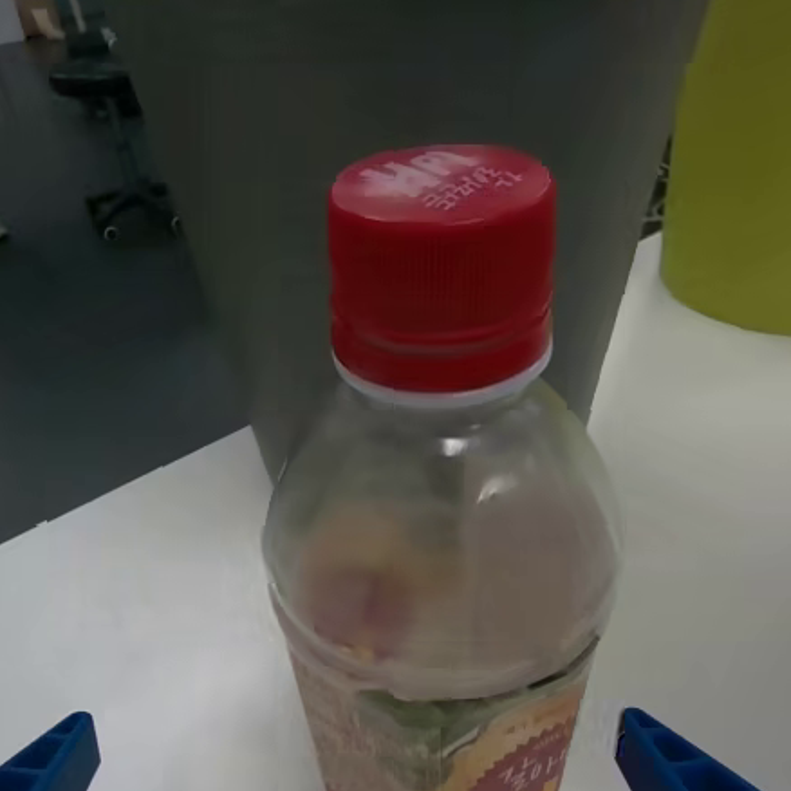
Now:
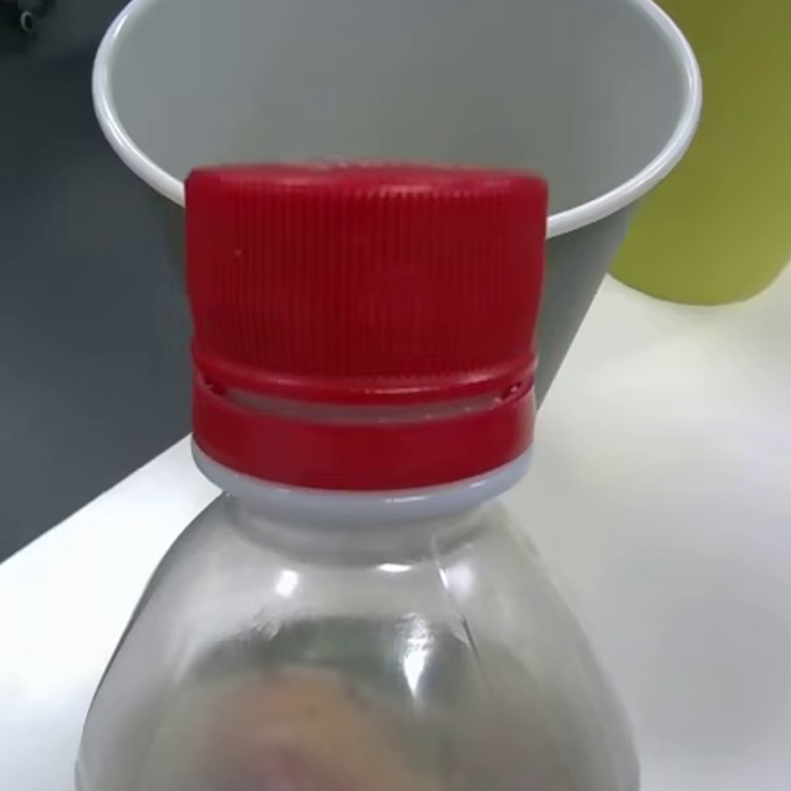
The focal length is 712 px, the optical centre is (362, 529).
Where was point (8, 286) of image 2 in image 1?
[121, 423]
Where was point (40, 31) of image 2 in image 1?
[187, 230]
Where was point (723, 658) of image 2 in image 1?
out of view
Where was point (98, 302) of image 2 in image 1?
[199, 439]
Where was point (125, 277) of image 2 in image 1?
[227, 418]
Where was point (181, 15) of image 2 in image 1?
out of view
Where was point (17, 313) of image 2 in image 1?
[124, 446]
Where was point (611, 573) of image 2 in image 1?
[699, 598]
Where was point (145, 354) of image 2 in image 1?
hidden
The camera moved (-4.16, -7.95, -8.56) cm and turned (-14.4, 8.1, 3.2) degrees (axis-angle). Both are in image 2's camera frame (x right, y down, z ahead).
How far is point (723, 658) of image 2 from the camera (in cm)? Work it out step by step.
In image 1: out of view, so can't triangulate
Depth ~ 37.2 cm
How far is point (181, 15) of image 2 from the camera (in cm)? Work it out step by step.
In image 1: out of view, so can't triangulate
Depth ~ 27.8 cm
